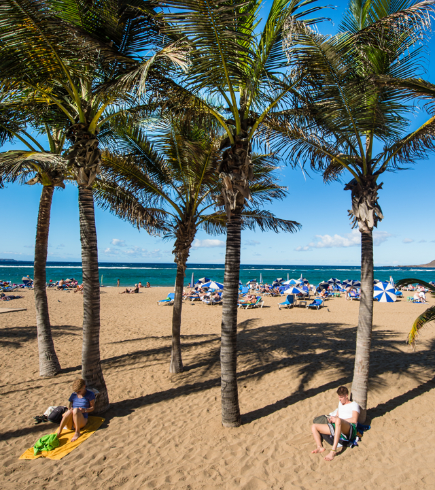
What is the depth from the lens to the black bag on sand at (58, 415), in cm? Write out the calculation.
Opposite edges: (61, 406), (52, 422)
True size across the line of sight ≈ 29.8 cm
Size in the image = √((61 - 52)² + (422 - 406)²) = 18 px
Focal length ≈ 290 px
Distance = focal length · true size / size in the image = 290 · 29.8 / 18 = 480.1 cm
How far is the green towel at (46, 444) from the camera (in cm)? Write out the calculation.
Opposite edges: (33, 447), (58, 439)
True size across the line of sight ≈ 35.9 cm
Size in the image = √((58 - 33)² + (447 - 439)²) = 26 px
Distance = focal length · true size / size in the image = 290 · 35.9 / 26 = 400.4 cm
